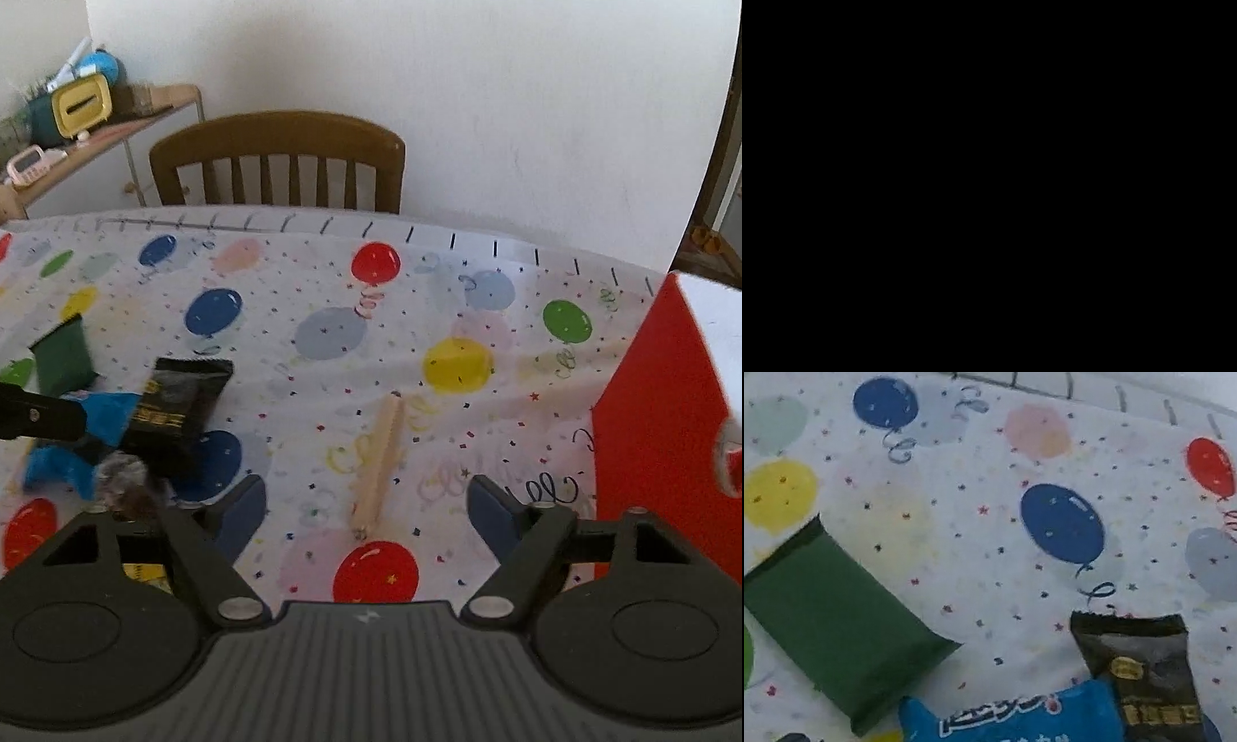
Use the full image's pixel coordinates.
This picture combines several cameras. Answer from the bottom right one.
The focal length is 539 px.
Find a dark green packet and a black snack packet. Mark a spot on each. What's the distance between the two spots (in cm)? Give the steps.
Dark green packet: pixel (838, 621), depth ≈ 20.4 cm
Black snack packet: pixel (1141, 672), depth ≈ 19.9 cm
Offset in the image plane ≈ 11.8 cm
Depth offset = 20.4 - 19.9 = 0.5 cm
Distance = √(offset in the image plane² + depth offset²) = √(11.8² + 0.5²) = 11.8 cm
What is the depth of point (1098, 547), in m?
0.264
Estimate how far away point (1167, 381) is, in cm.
101.2
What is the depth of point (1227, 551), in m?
0.283
